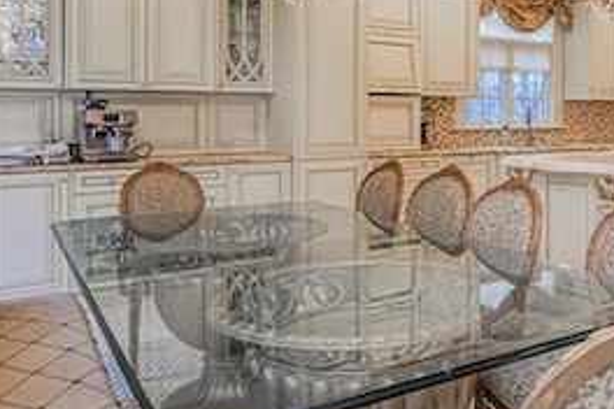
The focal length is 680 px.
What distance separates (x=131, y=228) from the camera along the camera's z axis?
327 centimetres

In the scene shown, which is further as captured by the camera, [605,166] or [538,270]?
[605,166]

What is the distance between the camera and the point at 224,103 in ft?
17.3

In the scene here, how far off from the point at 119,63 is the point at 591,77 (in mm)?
4390

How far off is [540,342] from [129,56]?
3.69 metres

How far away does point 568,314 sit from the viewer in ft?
5.72

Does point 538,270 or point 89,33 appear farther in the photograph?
point 89,33

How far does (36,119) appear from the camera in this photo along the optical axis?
15.7 ft

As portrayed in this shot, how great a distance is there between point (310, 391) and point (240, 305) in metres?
0.65

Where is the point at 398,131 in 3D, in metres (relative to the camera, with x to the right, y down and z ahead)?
(0.78, -0.62, 5.74)

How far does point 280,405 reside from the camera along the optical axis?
4.45ft

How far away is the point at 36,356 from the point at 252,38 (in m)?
3.20

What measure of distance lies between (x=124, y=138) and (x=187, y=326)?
2.99 meters

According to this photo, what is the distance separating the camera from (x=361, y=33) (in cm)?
515

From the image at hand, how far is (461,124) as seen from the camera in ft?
20.9

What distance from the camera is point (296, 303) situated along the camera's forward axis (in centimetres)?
199

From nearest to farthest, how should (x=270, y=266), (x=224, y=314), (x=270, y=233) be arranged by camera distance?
(x=224, y=314) → (x=270, y=266) → (x=270, y=233)

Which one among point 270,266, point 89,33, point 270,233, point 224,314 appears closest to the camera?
point 224,314

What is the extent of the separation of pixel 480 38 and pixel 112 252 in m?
4.53

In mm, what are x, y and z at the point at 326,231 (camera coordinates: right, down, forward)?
(106, 109, 3090)

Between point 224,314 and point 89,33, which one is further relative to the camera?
point 89,33

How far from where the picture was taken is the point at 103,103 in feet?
15.7

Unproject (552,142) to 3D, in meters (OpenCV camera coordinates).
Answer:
(2.51, -0.61, 6.67)
